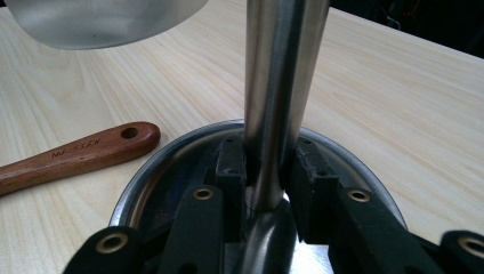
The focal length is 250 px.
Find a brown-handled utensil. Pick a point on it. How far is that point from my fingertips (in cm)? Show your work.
Where the fingertips would meet: at (261, 151), depth ≈ 11.2 cm
Brown-handled utensil: at (124, 142), depth ≈ 14.7 cm
Ahead = object depth - fingertip depth = 14.7 - 11.2 = 3.5 cm
Right of the fingertips ≈ -7.8 cm
Down from the fingertips ≈ -0.3 cm
Distance = √(ahead² + right² + down²) = √(3.5² + (-7.8)² + (-0.3)²) = 8.6 cm
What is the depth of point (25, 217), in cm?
12.6
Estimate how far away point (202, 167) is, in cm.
13.4
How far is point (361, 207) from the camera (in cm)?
6.2
